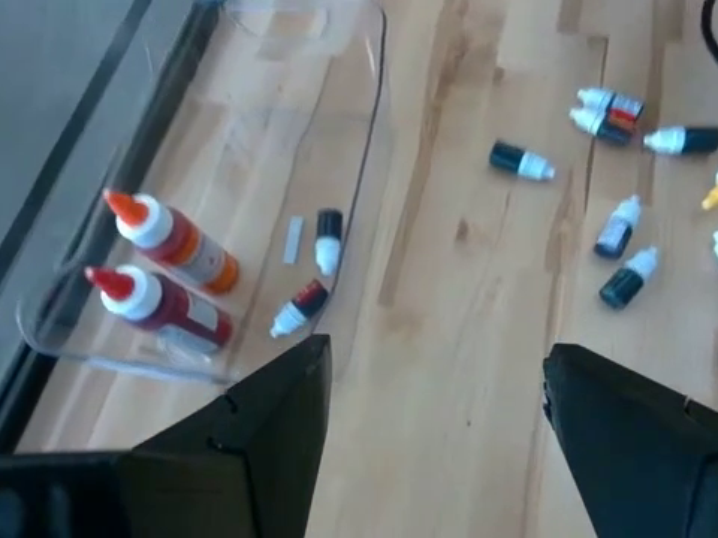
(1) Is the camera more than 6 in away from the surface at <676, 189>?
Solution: Yep.
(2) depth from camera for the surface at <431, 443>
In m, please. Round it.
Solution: Roughly 0.31 m from the viewpoint.
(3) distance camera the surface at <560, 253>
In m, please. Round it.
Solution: 0.35 m.
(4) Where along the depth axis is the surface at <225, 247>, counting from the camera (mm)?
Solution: Somewhere near 404 mm.
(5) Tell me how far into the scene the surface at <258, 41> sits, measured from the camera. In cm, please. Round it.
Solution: It's about 50 cm away.
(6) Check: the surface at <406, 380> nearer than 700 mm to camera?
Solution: Yep.
